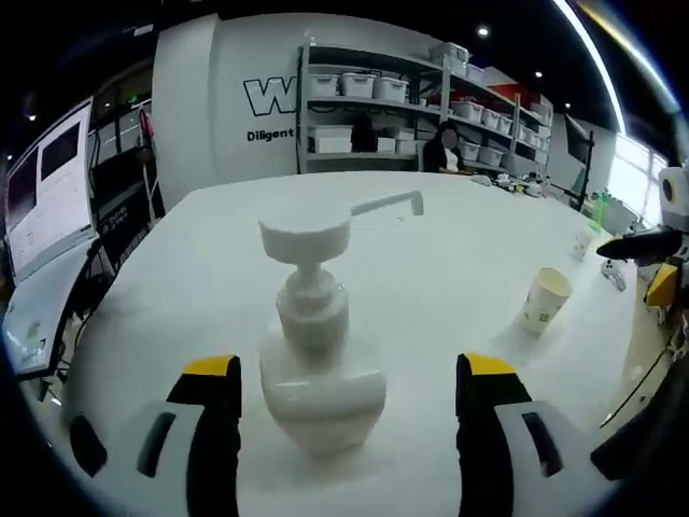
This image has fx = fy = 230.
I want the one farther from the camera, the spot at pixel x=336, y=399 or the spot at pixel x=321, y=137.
spot at pixel x=321, y=137

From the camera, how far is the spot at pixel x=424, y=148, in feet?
7.1

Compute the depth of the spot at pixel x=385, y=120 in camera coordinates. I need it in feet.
8.3

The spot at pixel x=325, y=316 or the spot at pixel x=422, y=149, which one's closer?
spot at pixel x=325, y=316

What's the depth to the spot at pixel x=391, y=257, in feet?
1.4

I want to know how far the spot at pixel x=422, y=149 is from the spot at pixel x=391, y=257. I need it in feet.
7.4

